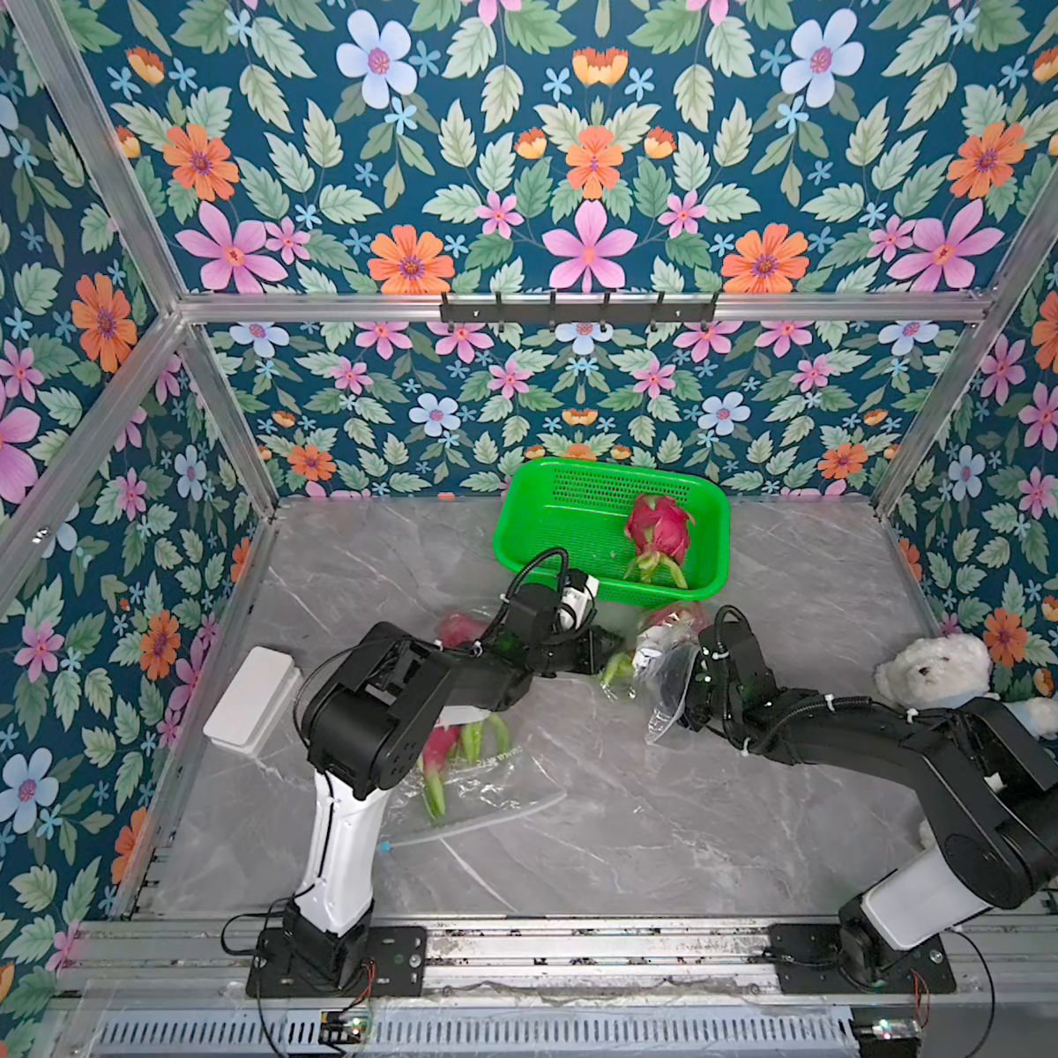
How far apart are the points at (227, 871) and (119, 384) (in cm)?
63.3
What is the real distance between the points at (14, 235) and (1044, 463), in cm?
127.7
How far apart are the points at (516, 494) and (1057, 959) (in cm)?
95.9
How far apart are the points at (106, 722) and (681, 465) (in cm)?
97.4
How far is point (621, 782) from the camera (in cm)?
88.6
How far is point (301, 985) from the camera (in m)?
0.731
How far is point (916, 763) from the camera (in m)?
0.482
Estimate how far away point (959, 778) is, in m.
0.472
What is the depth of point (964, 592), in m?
1.042
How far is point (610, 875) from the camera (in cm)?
81.5
